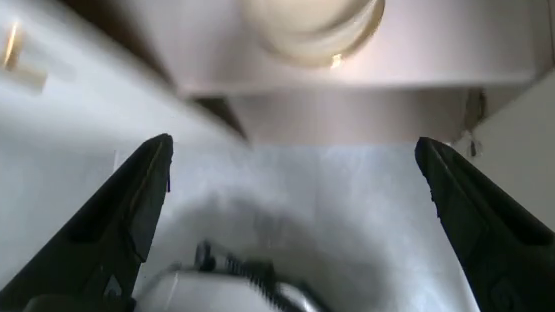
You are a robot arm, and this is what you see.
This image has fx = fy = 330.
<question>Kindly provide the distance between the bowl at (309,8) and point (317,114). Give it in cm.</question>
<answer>33.5cm</answer>
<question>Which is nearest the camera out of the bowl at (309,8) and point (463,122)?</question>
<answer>the bowl at (309,8)</answer>
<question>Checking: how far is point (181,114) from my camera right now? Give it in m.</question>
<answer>0.427m</answer>
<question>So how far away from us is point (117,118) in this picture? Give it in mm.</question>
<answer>437mm</answer>
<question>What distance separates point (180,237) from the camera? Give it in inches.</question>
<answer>31.9in</answer>
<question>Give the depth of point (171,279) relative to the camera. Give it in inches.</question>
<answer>21.5in</answer>
